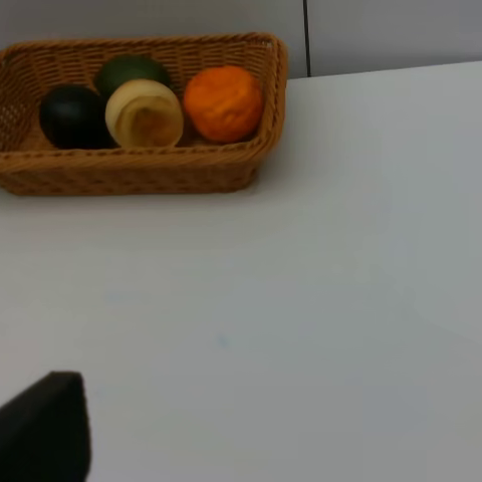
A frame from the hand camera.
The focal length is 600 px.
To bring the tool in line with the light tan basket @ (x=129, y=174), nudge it left.
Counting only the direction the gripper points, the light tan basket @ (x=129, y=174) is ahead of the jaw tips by 15.9 inches.
